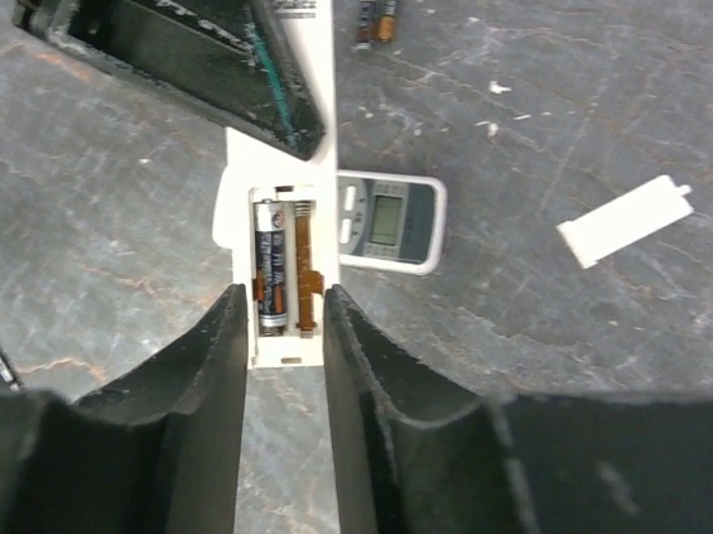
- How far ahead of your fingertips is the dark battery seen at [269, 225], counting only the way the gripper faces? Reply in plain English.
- 3.3 cm forward.
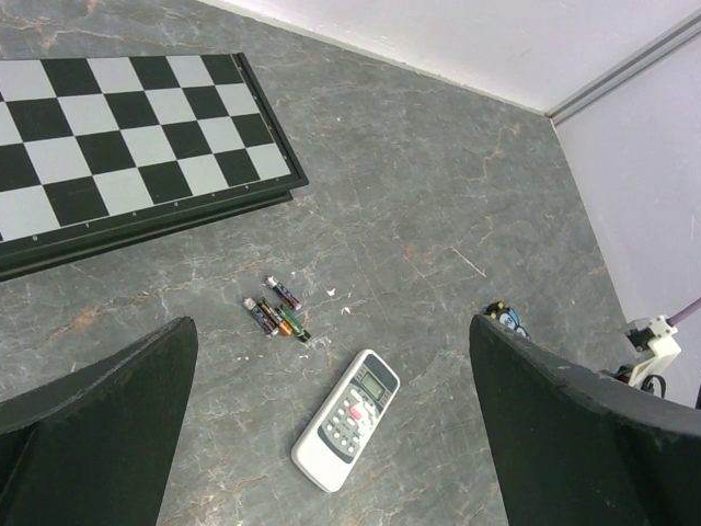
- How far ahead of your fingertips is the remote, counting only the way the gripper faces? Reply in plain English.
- 6.2 cm forward.
